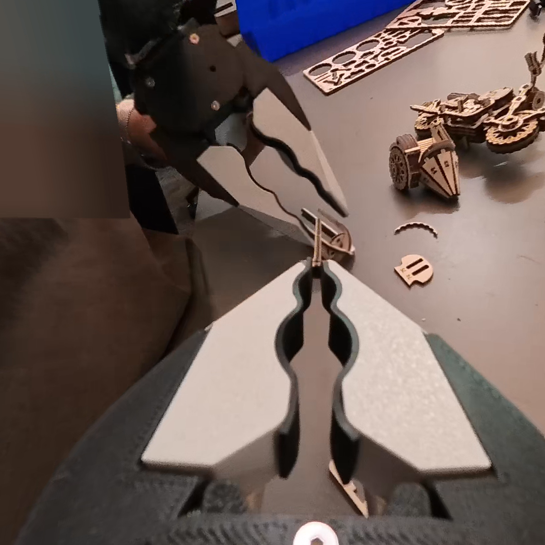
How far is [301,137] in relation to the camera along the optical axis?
10.25 inches

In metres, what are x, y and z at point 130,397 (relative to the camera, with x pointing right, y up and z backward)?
(-0.029, -0.026, -0.079)

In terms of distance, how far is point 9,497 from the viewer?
0.18 meters

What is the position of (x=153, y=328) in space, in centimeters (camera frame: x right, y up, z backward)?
(-8.0, -4.0, -26.5)

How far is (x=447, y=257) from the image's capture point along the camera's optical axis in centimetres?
24.7

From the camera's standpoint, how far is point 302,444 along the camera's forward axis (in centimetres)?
20.7

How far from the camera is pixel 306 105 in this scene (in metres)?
0.47

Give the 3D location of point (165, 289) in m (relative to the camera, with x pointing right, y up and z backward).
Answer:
(-0.078, -0.014, -0.289)

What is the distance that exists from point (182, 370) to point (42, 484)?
156 mm

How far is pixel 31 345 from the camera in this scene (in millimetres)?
209

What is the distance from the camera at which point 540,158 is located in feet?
0.88

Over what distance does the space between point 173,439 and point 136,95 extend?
245 millimetres

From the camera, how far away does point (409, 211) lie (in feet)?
0.95

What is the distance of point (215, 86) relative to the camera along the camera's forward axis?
25.5 centimetres

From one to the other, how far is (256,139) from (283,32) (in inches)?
14.33

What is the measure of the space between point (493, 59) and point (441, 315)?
1.069ft
